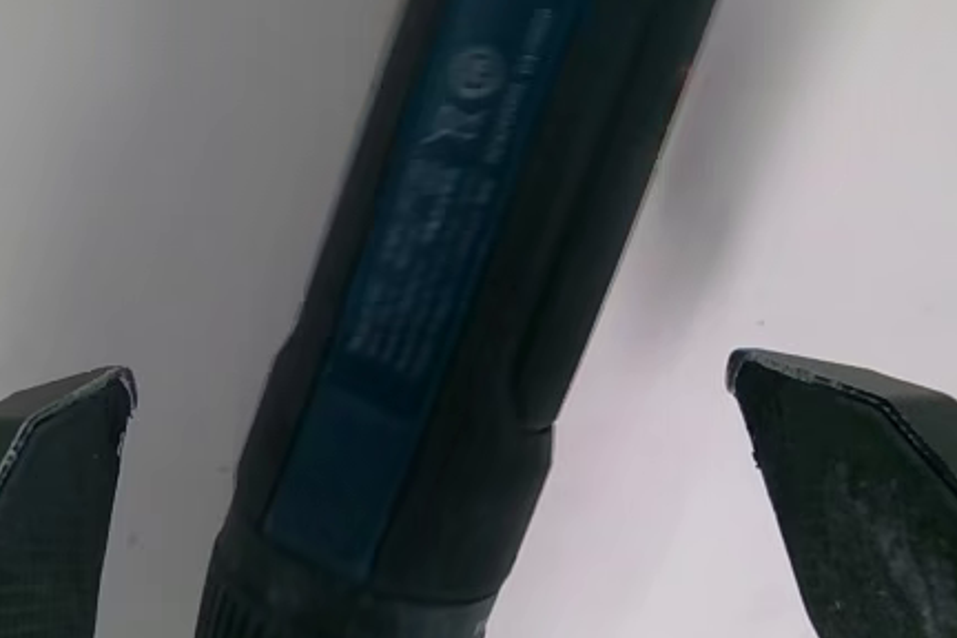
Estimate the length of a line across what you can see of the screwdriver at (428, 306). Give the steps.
Actual size ≈ 3.3 cm
Opposite edges: (315, 269), (579, 357)
Size in pixels = √((579 - 315)² + (357 - 269)²) = 278 px
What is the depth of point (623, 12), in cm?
8.9
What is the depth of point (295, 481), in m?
0.101
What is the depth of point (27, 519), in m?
0.072
